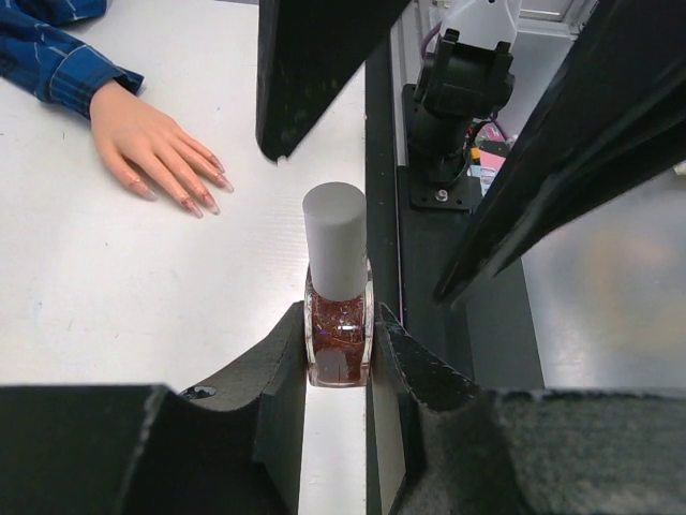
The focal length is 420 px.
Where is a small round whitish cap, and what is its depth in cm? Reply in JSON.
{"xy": [334, 208], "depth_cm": 10.4}
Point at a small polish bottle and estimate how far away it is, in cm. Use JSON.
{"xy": [339, 292], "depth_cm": 12.1}
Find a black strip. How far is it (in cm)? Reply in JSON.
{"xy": [379, 185], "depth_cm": 48.6}
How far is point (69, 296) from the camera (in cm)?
38.4
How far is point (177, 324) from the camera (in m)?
0.383
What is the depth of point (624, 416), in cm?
3.3
